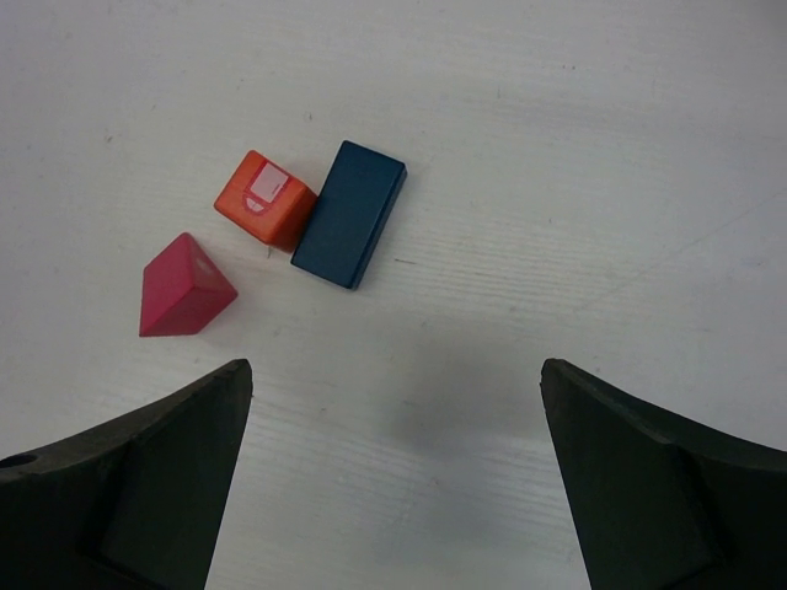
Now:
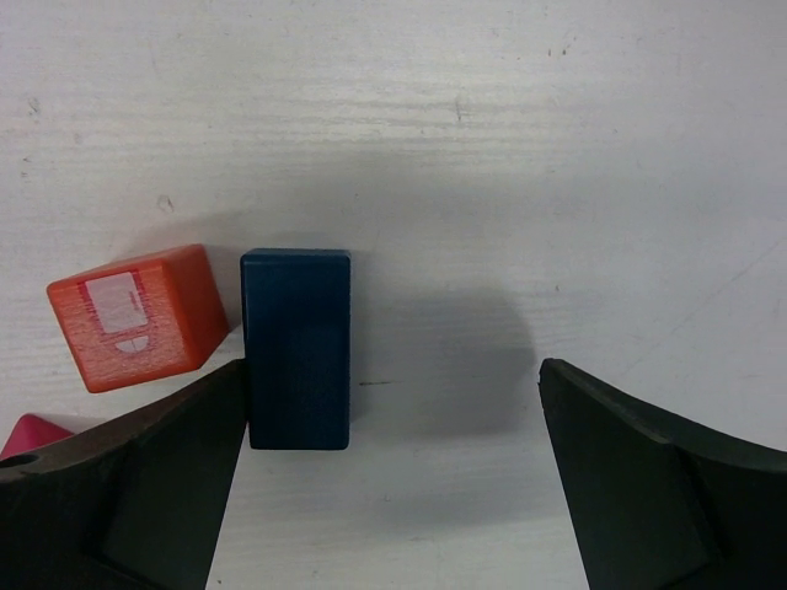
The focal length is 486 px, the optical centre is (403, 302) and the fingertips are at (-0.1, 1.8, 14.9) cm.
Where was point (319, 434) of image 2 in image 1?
[339, 270]
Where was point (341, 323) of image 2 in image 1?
[384, 199]
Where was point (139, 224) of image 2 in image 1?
[289, 126]
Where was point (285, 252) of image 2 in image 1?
[369, 153]
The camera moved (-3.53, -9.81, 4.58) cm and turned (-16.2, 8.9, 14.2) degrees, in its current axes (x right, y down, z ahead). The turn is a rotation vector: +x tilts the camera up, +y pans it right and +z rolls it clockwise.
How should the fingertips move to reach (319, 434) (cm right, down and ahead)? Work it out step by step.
Match in image 1: (339, 270)
Lens distortion: small
Corrected for the turn = (339, 270) rotated by (16.2, -8.9, -14.2) degrees = (230, 152)
Parallax in y = 152 - 434 = -282 px
Pixels from centre = 152 - 302 = -150 px
Depth = (focal length * move down - pixels from centre * move ahead) / parallax = (486 * (-9.81) - (-150) * 4.58) / (-282) = (-4767.66 - (-687)) / (-282) = -4080.66 / (-282) = 14.5 cm
Right of the camera = (x - centre x) * depth / focal length = (319 - 403) * 14.5 / 486 = -2.5 cm
Down from the camera = (y - centre y) * depth / focal length = (434 - 302) * 14.5 / 486 = 3.9 cm
Offset = (right, down, depth) - fingertips = (-2.5, 3.9, 14.5) - (-0.1, 1.8, 14.9) = (-2.4, 2.1, -0.4) cm
Would closing now pinch that exact spot? maybe
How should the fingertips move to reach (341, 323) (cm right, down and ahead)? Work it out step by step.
Match in image 1: (384, 199)
Lens distortion: small
Corrected for the turn = (384, 199) rotated by (16.2, -8.9, -14.2) degrees = (254, 58)
Parallax in y = 58 - 323 = -265 px
Pixels from centre = 58 - 302 = -244 px
Depth = (focal length * move down - pixels from centre * move ahead) / parallax = (486 * (-9.81) - (-244) * 4.58) / (-265) = (-4767.66 - (-1117.52)) / (-265) = -3650.14 / (-265) = 13.8 cm
Right of the camera = (x - centre x) * depth / focal length = (341 - 403) * 13.8 / 486 = -1.8 cm
Down from the camera = (y - centre y) * depth / focal length = (323 - 302) * 13.8 / 486 = 0.6 cm
Offset = (right, down, depth) - fingertips = (-1.8, 0.6, 13.8) - (-0.1, 1.8, 14.9) = (-1.7, -1.2, -1.1) cm
Would closing now pinch that exact spot? maybe
